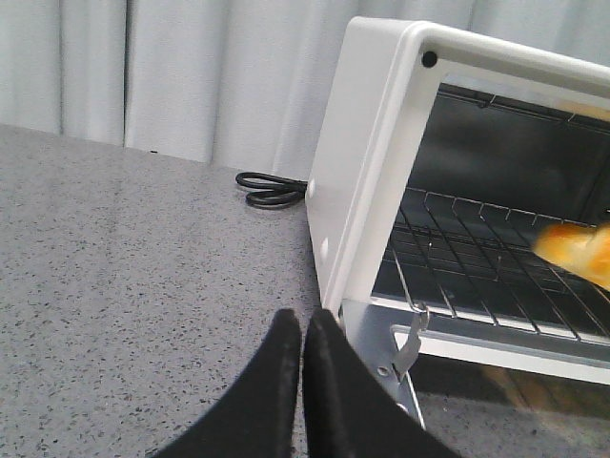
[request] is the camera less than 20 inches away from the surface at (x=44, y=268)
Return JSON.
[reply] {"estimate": true}
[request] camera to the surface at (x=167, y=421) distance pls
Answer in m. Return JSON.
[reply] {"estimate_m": 0.237}
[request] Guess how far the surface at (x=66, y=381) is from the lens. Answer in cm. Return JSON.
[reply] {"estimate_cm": 24.6}
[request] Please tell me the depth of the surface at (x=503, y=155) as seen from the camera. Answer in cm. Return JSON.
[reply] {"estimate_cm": 48.3}
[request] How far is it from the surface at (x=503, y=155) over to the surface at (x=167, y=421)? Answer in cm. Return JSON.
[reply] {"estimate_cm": 40.1}
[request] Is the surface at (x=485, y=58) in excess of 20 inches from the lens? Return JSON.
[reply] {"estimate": false}
